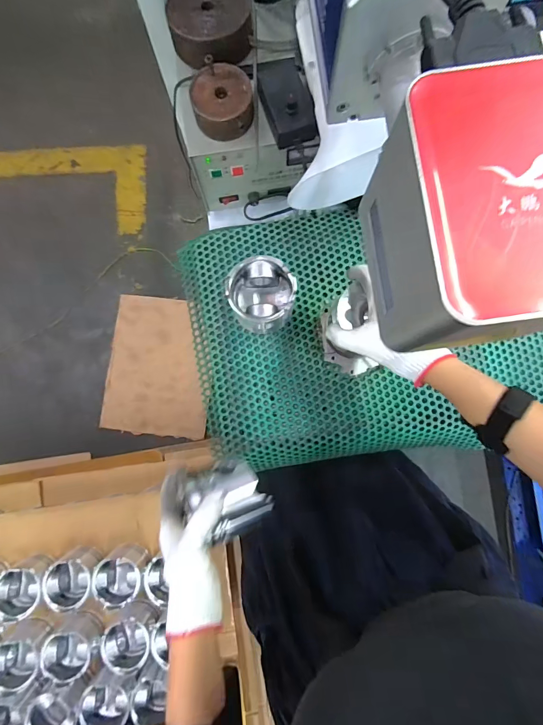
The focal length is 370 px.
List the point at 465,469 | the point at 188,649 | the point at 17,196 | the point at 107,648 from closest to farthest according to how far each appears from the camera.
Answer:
the point at 188,649 → the point at 107,648 → the point at 465,469 → the point at 17,196

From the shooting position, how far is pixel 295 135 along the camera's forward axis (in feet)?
1.455

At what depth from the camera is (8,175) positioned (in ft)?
4.779

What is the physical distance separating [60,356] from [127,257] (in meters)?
0.445

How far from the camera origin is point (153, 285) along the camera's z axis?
4.606 ft

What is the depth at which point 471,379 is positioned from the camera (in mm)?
379

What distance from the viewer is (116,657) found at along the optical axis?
0.695 m

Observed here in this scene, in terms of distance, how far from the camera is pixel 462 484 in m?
1.278

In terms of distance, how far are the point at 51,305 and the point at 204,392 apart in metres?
1.070

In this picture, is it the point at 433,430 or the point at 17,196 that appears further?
the point at 17,196

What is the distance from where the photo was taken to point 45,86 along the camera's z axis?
1458 millimetres

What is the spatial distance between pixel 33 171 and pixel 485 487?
2046mm

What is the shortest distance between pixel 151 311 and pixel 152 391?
11.58 inches

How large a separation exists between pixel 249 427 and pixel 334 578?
0.722 feet

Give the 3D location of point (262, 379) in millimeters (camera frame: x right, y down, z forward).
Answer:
(-13, 25, 552)

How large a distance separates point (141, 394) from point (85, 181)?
0.856 metres

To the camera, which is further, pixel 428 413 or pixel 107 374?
pixel 107 374

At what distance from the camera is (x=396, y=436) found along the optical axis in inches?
21.64

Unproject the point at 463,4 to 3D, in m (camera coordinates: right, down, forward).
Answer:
(0.098, -0.182, 0.188)

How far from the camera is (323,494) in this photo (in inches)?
22.79

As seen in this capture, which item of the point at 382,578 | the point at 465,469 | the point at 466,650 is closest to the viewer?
the point at 466,650

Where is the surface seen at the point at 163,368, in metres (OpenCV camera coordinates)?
(-0.404, 0.022, 1.371)

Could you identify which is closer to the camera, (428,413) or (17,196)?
(428,413)
